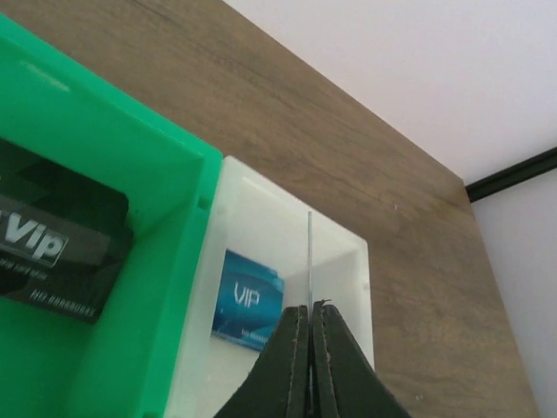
### Can you say whether the green bin near (67, 368) must move left to come in line with the gripper, which is not moving? Yes or no?
No

### Please identify whether the blue credit card near (250, 294) or the white bin near (259, 222) is farther from the gripper's fingertips.
blue credit card

### For the green bin near (67, 368) to reach the blue credit card near (250, 294), which vertical direction in the image does it need to move?
up

### Does a forward translation of 20 millimeters carry the gripper's fingertips past the point level with the green bin near (67, 368)? Yes or no?
No

